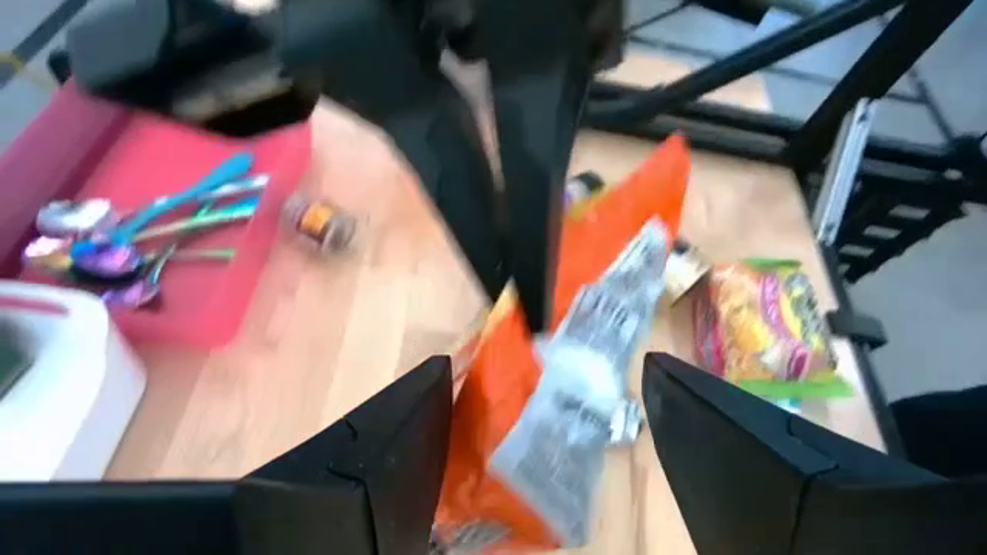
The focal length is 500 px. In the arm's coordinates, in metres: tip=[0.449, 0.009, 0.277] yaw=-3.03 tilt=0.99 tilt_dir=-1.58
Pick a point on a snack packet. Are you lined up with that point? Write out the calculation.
Snack packet: at (759, 326)
Spot straight below the gripper: (539, 377)
Error right in the picture ≈ 0.252 m
Error up in the picture ≈ 0.169 m
Picture right, in the arm's axes = (cos(yaw), sin(yaw)) = (cos(-3.03), sin(-3.03)) = (-0.994, -0.111)
Picture up, in the arm's axes = (-sin(yaw), cos(yaw)) = (0.111, -0.994)
Move = error right * picture right + error up * picture up = 0.252 * (-0.994, -0.111) + 0.169 * (0.111, -0.994) = (-0.232, -0.196) m
Goal = tip + move = (0.449, 0.009) + (-0.232, -0.196) = (0.217, -0.187) m
Distance to move = sqrt((-0.232)^2 + (-0.196)^2) = 0.304 m
Lined up (within 0.02 m)? 0.304 >= 0.02, so no
